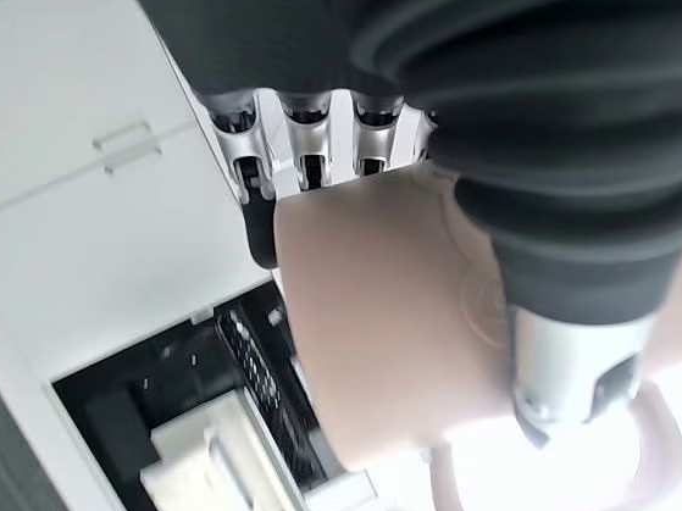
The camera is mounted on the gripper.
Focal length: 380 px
Is the camera more than 71 inches away from the point at (126,201)? no
How far apart are the point at (445,353) and the point at (382,289) in real space, point to point? Reply in plain English. About 1.0 inches.
Quick one: depth of the point at (445,353)? Reply in plain English. Roughly 4.0 inches from the viewpoint.
Find the distance between the point at (597,272) and the camera. Reply in plain English. Its depth is about 2.5 inches.
